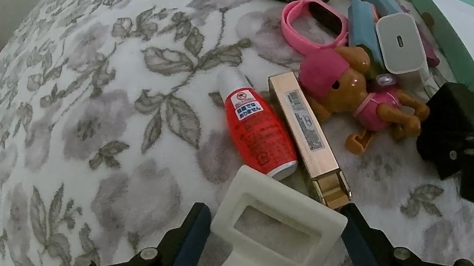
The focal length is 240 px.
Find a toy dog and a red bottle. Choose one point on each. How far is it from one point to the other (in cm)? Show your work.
Toy dog: at (332, 79), depth ≈ 11.6 cm
Red bottle: at (259, 136), depth ≈ 11.7 cm
Difference across the image ≈ 4.8 cm
Depth difference = 11.7 - 11.6 = 0.1 cm
Total distance = √(difference across the image² + depth difference²) = √(4.8² + 0.1²) = 4.8 cm
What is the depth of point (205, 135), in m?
0.137
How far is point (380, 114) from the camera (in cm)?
11.8
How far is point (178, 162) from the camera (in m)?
0.130
